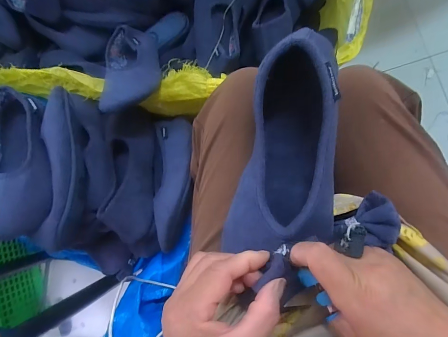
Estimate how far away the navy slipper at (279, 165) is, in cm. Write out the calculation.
Edge pixels: (312, 31), (255, 292)
Real size across the line of sight ≈ 23.7 cm
Size in pixels = √((312 - 255)² + (292 - 31)²) = 267 px
Focal length ≈ 280 px
Distance = focal length · real size / size in pixels = 280 · 23.7 / 267 = 24.9 cm
